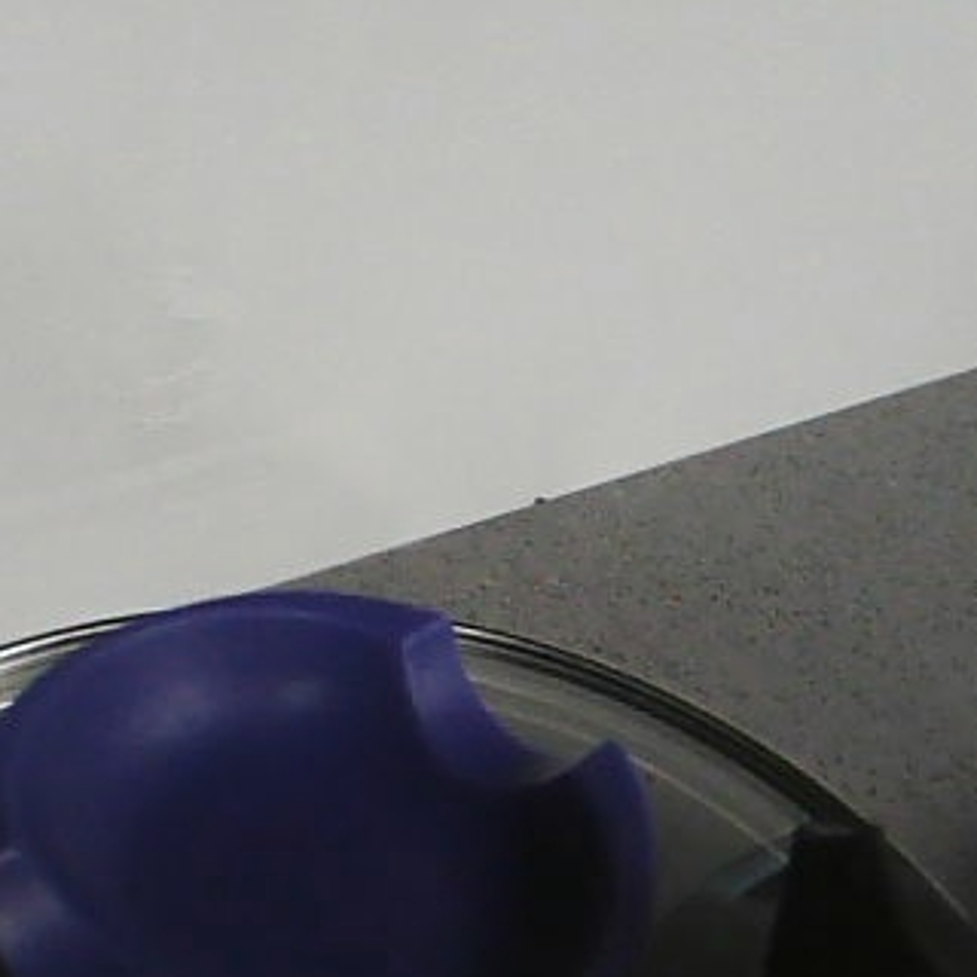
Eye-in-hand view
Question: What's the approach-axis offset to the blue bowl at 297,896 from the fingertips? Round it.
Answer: 1 cm.

